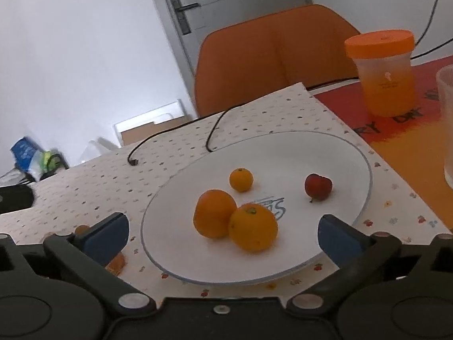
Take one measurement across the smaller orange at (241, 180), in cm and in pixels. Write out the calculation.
True size ≈ 2.5 cm
Edge pixels: (229, 180), (253, 180)
Size in the image = 253 - 229 = 24 px
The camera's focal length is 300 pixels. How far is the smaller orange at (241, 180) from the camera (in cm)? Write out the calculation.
Distance = focal length × true size / size in the image = 300 × 2.5 / 24 = 31.2 cm
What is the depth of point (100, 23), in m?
1.572
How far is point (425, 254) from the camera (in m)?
0.065
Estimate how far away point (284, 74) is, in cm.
75.4
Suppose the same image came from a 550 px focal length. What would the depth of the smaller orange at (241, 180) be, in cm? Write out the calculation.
Distance = focal length × true size / size in the image = 550 × 2.5 / 24 = 57.3 cm
